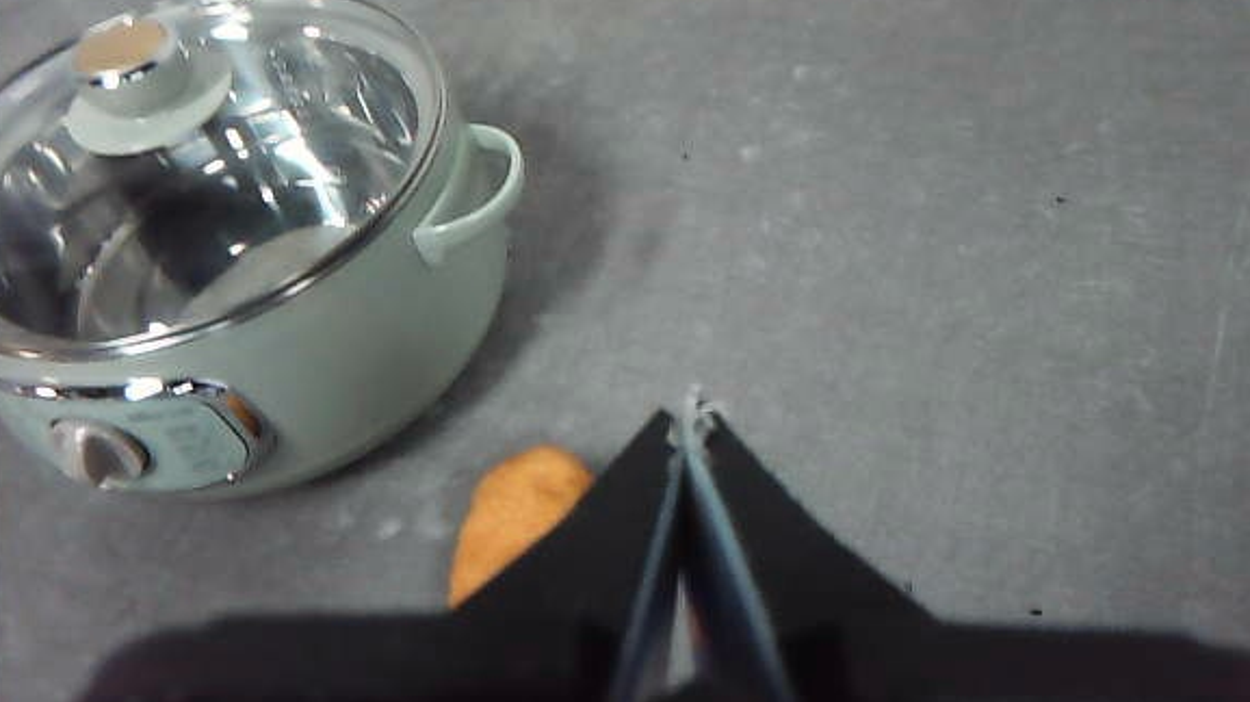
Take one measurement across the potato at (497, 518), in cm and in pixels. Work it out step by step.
Real span ≈ 6.5 cm
Endpoints: (451, 557), (574, 455)
Span in the image = sqrt((574 - 451)^2 + (557 - 455)^2) = 160 px
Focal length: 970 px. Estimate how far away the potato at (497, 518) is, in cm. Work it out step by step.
Distance = focal length * real span / span in the image = 970 * 6.5 / 160 = 39.4 cm
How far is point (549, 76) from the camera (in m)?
0.674
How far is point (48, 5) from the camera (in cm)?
77.6
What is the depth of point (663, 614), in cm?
10.8
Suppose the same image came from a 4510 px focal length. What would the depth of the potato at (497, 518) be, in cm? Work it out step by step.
Distance = focal length * real span / span in the image = 4510 * 6.5 / 160 = 183.2 cm
